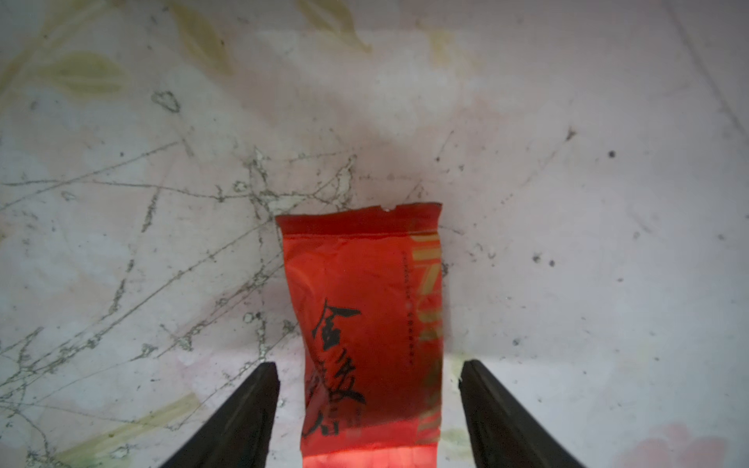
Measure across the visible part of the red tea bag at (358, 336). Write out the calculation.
Real span: about 4.8 cm
Endpoints: (303, 337), (442, 335)
Span in the image = sqrt((442 - 303)^2 + (337 - 335)^2) = 139 px
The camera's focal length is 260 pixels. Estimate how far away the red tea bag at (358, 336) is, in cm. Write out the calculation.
Depth = focal length * real span / span in the image = 260 * 4.8 / 139 = 9.0 cm
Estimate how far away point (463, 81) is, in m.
0.089
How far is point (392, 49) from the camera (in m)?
0.087
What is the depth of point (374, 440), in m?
0.099
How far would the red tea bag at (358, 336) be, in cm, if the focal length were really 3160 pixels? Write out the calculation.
Depth = focal length * real span / span in the image = 3160 * 4.8 / 139 = 109.1 cm
